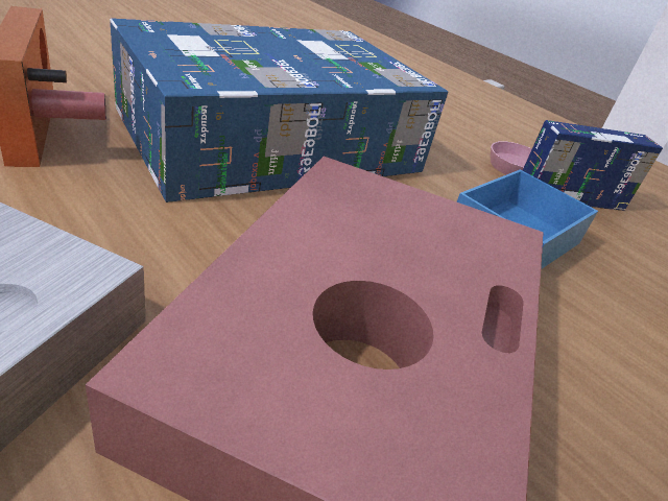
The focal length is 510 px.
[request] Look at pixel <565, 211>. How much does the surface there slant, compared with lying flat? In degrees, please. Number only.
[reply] 90
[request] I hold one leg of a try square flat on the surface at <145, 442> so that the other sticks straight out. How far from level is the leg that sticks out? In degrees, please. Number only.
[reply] 0
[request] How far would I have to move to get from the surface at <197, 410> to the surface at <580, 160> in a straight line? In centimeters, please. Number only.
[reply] 36.9
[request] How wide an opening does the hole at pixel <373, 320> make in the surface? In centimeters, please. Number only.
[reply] 5.3
